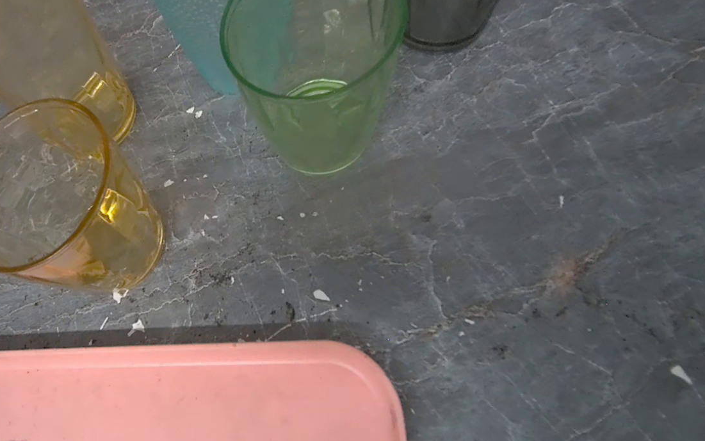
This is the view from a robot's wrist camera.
Could you estimate how far the spot at pixel (682, 357) is from the camera? Reply in plain English.
The camera sees the spot at pixel (682, 357) at a depth of 23.9 centimeters.

Report the depth value at the spot at pixel (18, 190). Reply in plain English.
The camera sees the spot at pixel (18, 190) at a depth of 19.3 centimeters.

depth of the spot at pixel (489, 158)
Reply in plain English.
The camera sees the spot at pixel (489, 158) at a depth of 27.4 centimeters.

I want to know how far the spot at pixel (18, 190) is from the spot at pixel (621, 282). Reply in plain English.
The distance from the spot at pixel (18, 190) to the spot at pixel (621, 282) is 30.9 centimeters.

Tell me how far into the scene the spot at pixel (303, 388) sits, measured from the camera. Reply in plain English.
Judging by eye, the spot at pixel (303, 388) is 22.5 centimeters from the camera.

Check whether the distance from the camera to the spot at pixel (556, 438) exceeds 10 centimeters. (yes/no)
Yes.

